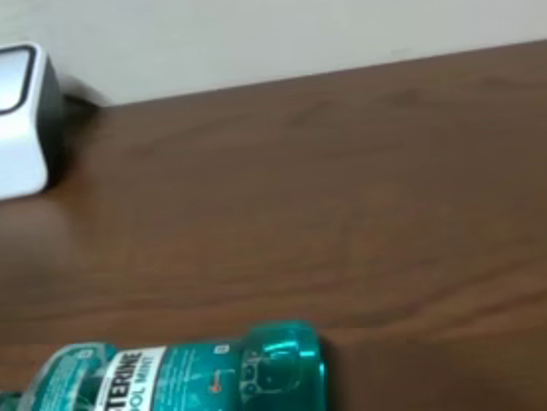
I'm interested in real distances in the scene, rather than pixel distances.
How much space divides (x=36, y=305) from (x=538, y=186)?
1.039ft

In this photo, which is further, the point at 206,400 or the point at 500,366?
the point at 500,366

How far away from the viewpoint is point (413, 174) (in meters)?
0.434

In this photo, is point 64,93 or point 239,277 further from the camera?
point 64,93

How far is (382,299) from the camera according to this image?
13.51 inches

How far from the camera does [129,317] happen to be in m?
0.366

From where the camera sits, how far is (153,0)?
1.828 feet

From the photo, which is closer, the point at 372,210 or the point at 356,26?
the point at 372,210

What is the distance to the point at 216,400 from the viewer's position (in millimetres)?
258

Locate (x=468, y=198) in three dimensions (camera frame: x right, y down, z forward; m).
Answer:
(0.123, -0.005, 0.403)

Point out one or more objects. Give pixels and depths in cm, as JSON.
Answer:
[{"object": "brown wooden table", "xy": [540, 218], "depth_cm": 37.5}]

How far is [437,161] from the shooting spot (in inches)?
17.44

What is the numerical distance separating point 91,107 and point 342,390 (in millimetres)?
419

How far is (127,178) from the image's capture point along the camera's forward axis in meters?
0.497

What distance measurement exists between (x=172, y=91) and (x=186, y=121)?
5.8 cm

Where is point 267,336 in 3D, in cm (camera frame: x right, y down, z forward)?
(-0.2, 5.7, 28.5)

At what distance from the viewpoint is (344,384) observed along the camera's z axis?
0.302m

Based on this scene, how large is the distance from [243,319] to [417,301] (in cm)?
9.3
